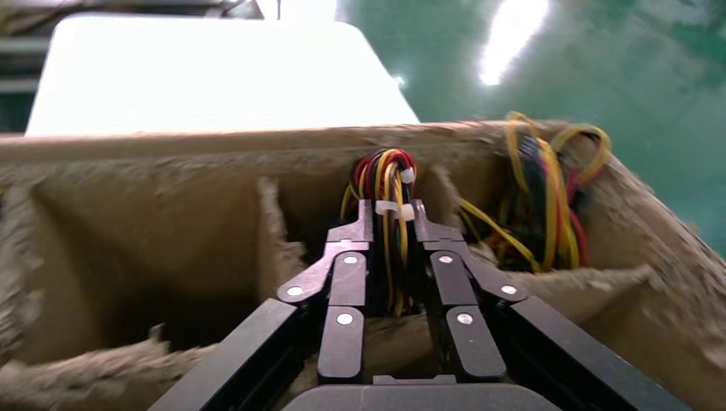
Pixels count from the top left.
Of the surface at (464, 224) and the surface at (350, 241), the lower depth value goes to the surface at (350, 241).
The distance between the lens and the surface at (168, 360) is 12.6 cm.
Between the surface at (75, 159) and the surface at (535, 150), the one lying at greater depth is the surface at (535, 150).
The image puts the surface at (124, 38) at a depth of 61.9 cm.
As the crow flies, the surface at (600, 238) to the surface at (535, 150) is 7.2 cm.
